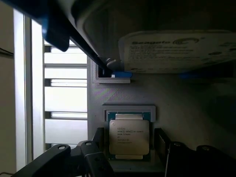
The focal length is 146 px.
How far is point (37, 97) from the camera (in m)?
0.174
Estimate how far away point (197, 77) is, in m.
0.147
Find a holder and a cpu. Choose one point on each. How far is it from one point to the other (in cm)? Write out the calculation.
Holder: pixel (129, 108), depth ~ 15.3 cm
Cpu: pixel (129, 137), depth ~ 14.9 cm
Offset in the image plane ~ 2.9 cm
Depth offset = 15.3 - 14.9 = 0.4 cm
Total distance = sqrt(offset in the image plane**2 + depth offset**2) = sqrt(2.9**2 + 0.4**2) = 2.9 cm
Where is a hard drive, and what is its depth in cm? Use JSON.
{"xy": [177, 51], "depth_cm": 6.2}
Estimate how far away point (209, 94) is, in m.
0.157
